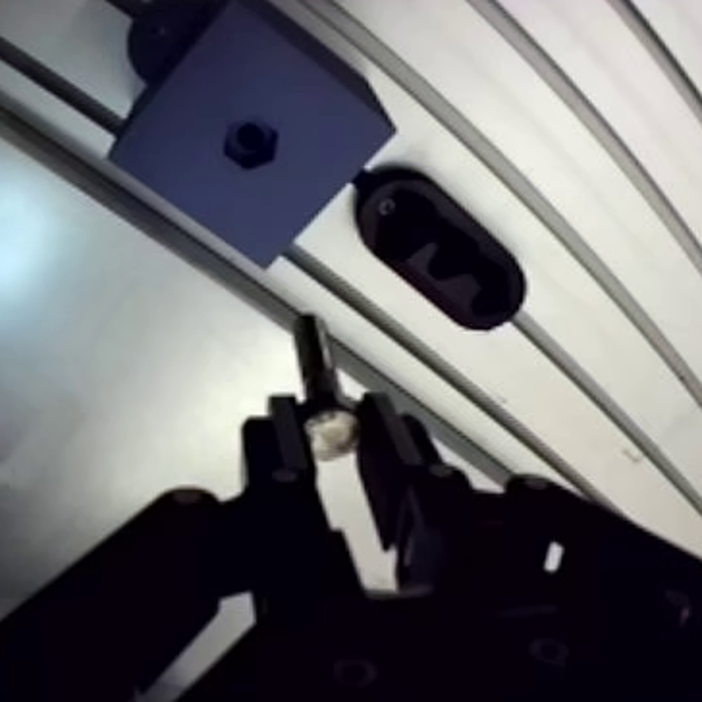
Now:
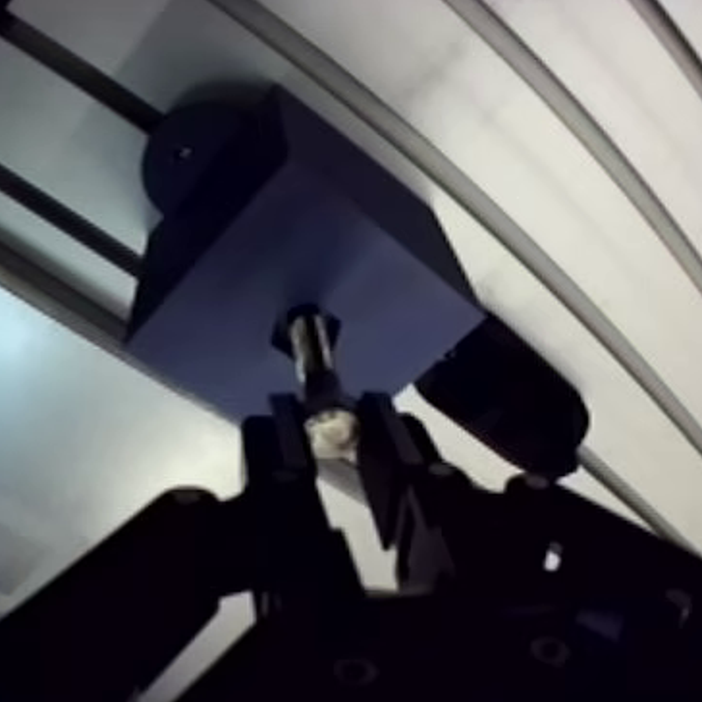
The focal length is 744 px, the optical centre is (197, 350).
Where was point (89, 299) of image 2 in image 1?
[83, 162]
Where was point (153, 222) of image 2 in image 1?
[137, 90]
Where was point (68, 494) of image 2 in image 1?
[60, 349]
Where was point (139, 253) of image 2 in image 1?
[123, 117]
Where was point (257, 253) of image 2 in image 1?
[209, 74]
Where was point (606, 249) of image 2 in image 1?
[525, 122]
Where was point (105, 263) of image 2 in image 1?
[94, 127]
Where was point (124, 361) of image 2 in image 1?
[111, 213]
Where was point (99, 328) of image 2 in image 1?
[90, 184]
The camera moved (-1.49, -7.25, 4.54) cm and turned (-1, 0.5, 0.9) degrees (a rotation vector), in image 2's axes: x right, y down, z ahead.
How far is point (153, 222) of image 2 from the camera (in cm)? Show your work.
Same point in image 1: (137, 90)
Lens distortion: too large to triangulate
Depth by eye ≈ 26.6 cm
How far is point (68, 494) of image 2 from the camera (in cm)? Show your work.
Same point in image 1: (60, 349)
Lens distortion: small
With the camera's turn undone = (60, 349) rotated by (1, -0.5, -0.9) degrees = (53, 338)
Shift in y = 338 - 494 = -156 px
Pixels from centre = 338 - 350 = -12 px
Depth = (focal length × move down - pixels from centre × move ahead) / shift = (744 × (-7.25) - (-12) × 4.54) / (-156) = (-5394 - (-54.48)) / (-156) = -5339.52 / (-156) = 34.2 cm
